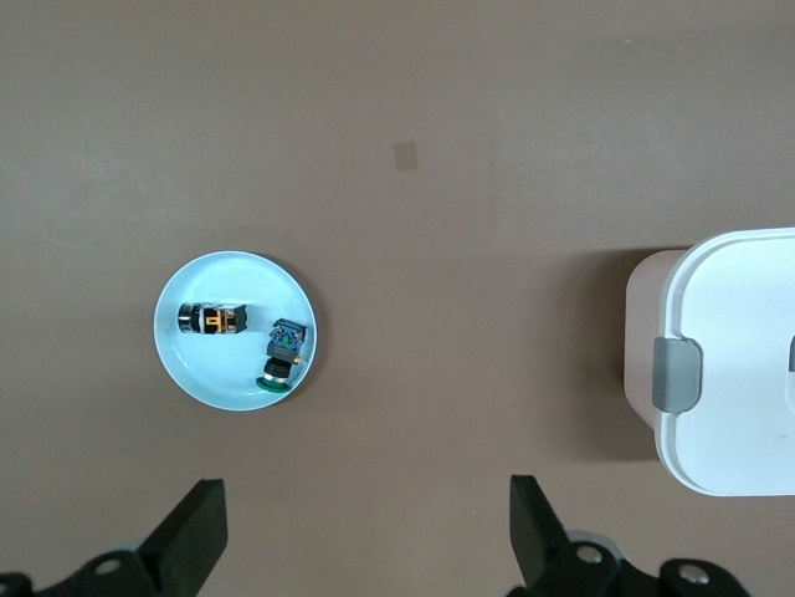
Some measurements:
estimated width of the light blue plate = 0.18 m
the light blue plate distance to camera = 0.57 m
